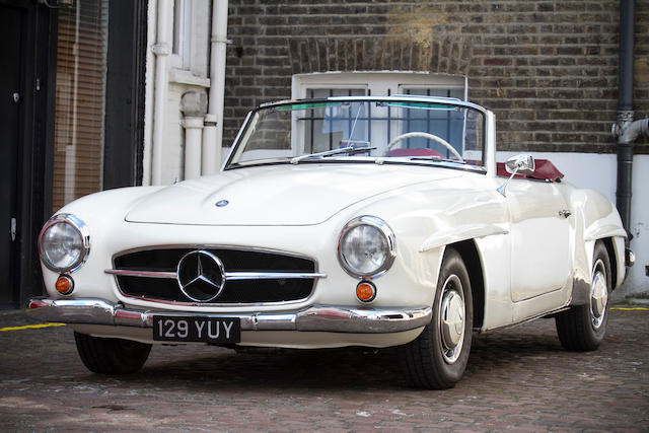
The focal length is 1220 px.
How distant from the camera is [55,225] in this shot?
18.7 feet

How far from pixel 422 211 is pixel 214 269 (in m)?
0.96

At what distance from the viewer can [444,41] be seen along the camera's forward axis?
41.5ft

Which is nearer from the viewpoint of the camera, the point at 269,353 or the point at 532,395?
the point at 532,395

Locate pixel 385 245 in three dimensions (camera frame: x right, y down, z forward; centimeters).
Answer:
(26, 12, 514)

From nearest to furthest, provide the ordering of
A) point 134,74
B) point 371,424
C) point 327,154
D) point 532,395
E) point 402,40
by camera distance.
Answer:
1. point 371,424
2. point 532,395
3. point 327,154
4. point 134,74
5. point 402,40

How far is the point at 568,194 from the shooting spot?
7.54 m

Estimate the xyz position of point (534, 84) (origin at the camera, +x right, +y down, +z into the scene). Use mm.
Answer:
(2182, -1367, 12617)

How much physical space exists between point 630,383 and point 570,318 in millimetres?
1452

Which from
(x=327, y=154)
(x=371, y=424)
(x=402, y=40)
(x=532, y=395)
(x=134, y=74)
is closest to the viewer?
(x=371, y=424)

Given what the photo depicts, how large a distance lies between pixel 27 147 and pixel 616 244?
4.77m

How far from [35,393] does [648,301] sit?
8.31m

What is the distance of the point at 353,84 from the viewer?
13.1m

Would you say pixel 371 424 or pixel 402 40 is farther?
pixel 402 40

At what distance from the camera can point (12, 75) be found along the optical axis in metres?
9.89

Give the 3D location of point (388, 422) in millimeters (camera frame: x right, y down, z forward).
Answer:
(252, 806, 4762)

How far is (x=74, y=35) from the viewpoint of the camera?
10.3 meters

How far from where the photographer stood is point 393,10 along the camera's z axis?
12.8 meters

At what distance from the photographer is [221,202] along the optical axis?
5.56 metres

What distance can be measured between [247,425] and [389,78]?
28.5ft

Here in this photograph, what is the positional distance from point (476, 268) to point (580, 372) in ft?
3.39

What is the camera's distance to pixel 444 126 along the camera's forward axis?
677 cm

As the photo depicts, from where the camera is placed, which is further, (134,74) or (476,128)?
(134,74)
